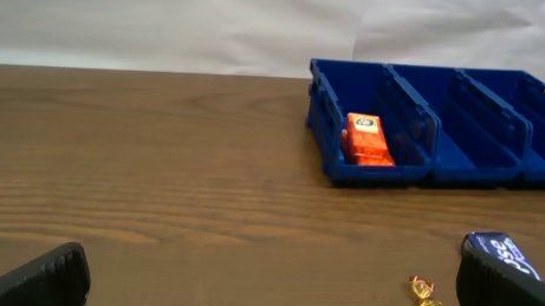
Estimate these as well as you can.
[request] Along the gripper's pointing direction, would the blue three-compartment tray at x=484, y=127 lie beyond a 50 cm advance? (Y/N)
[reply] N.
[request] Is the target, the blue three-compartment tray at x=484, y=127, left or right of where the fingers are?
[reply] Right.
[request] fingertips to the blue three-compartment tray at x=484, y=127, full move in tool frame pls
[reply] 23.1 cm right, 12.1 cm down and 33.9 cm forward.
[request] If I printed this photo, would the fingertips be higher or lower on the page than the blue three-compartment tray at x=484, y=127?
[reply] Lower.
